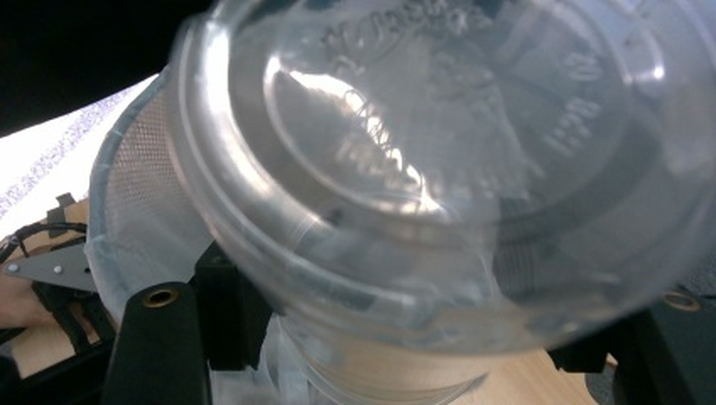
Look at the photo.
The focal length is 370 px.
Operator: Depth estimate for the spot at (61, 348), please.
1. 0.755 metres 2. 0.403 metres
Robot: 2
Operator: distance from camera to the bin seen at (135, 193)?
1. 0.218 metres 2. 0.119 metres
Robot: 1
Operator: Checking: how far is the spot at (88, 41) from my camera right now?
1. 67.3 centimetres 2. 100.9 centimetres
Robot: 2
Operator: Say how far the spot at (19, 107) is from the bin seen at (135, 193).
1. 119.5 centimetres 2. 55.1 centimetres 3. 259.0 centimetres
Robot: 1
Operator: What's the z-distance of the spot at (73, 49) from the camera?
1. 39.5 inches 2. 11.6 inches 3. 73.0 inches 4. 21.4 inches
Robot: 1
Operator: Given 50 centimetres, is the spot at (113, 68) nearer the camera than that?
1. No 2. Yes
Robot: 1
